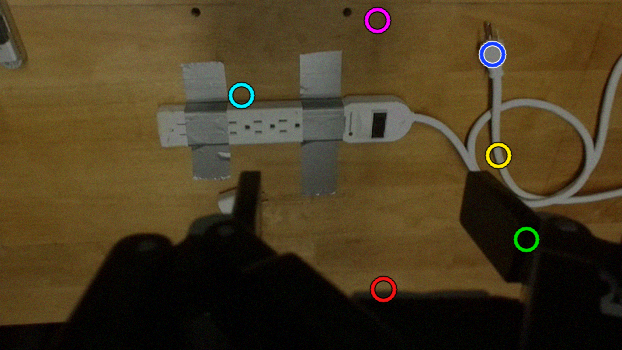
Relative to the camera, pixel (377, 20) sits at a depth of 48.4 centimeters.
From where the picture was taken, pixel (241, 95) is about 51.1 centimeters away.
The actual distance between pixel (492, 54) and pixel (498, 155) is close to 13.5 centimeters.
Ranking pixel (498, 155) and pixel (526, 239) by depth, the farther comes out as pixel (498, 155).
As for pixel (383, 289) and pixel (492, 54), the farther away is pixel (383, 289).
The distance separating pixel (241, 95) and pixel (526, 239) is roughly 42.1 centimeters.
